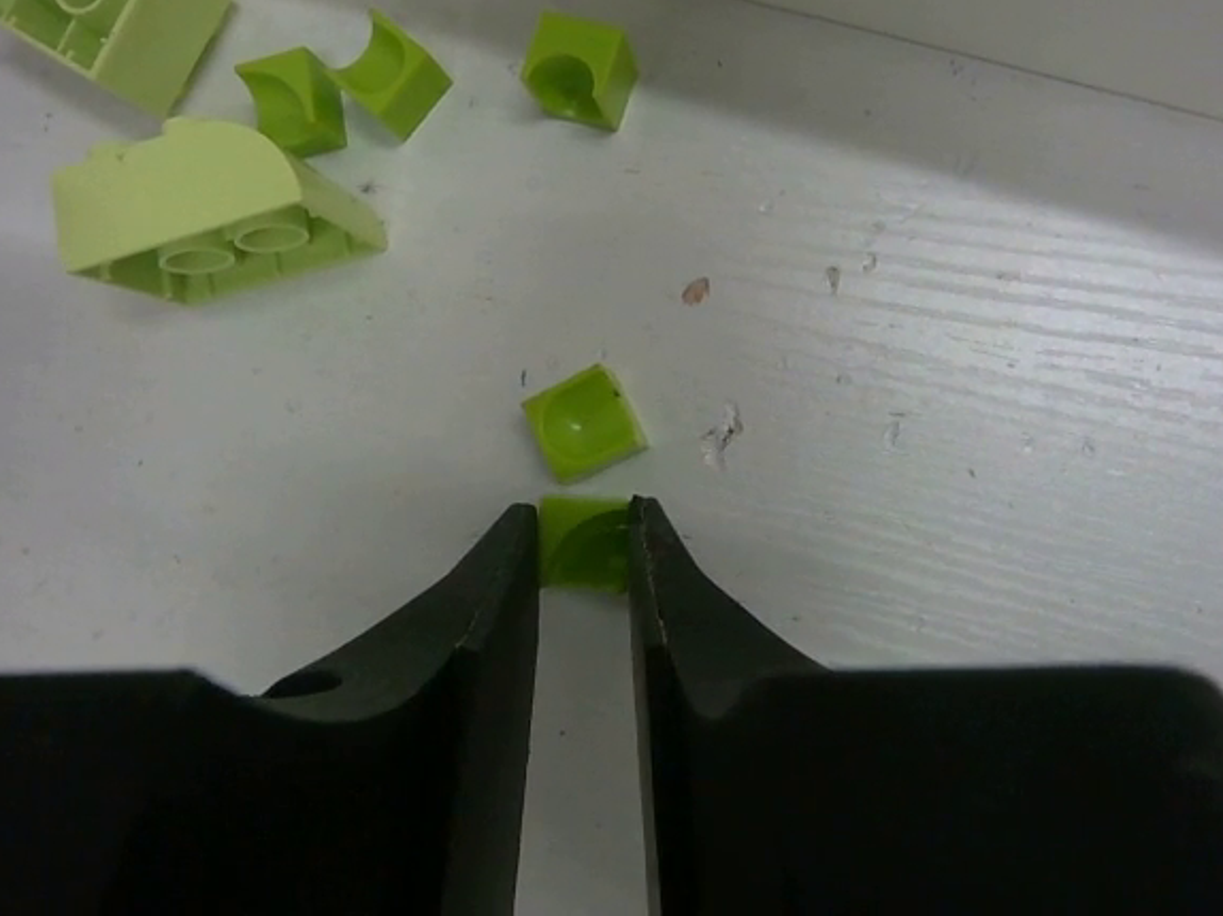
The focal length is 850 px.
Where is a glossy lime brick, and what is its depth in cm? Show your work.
Location: (192, 214)
Endpoints: (59, 244), (320, 175)
Apparent size = sqrt((320 - 59)^2 + (244 - 175)^2) = 270 px
Physical size: about 4.8 cm
Distance from the camera = focal length * physical size / apparent size = 850 * 4.8 / 270 = 15.1 cm
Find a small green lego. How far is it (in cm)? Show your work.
Location: (584, 427)
Endpoints: (539, 447), (627, 403)
Apparent size = sqrt((627 - 539)^2 + (447 - 403)^2) = 98 px
Physical size: about 1.7 cm
Distance from the camera = focal length * physical size / apparent size = 850 * 1.7 / 98 = 14.7 cm
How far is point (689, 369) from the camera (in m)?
0.15
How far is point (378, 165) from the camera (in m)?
0.17
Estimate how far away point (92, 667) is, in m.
0.17
